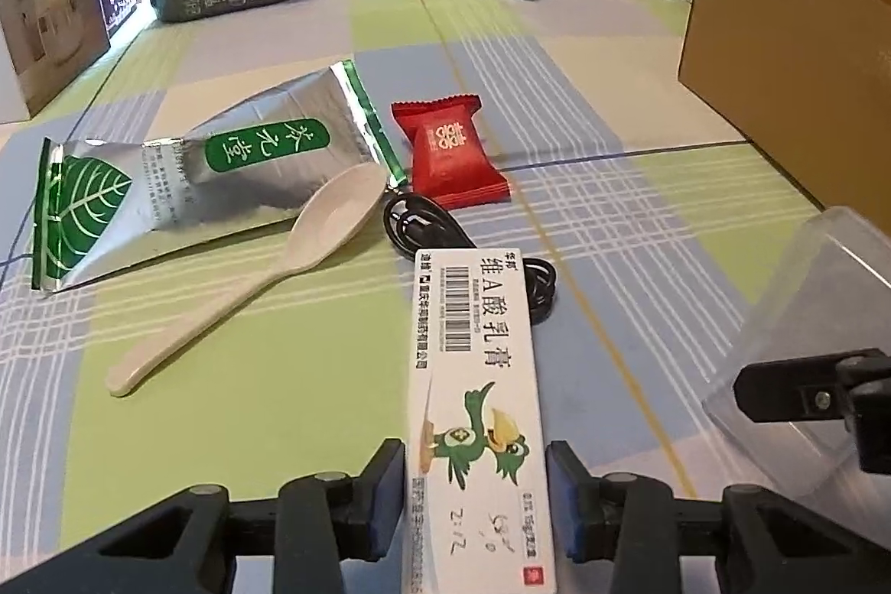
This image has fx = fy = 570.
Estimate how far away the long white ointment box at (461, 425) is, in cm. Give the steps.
Real span ≈ 3.5 cm
Opposite edges: (408, 425), (541, 425)
Span in the image = 541 − 408 = 133 px
Distance = focal length × real span / span in the image = 570 × 3.5 / 133 = 15.0 cm
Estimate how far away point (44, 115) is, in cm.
33.8
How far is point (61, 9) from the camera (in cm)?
33.1
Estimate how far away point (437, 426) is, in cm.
15.0
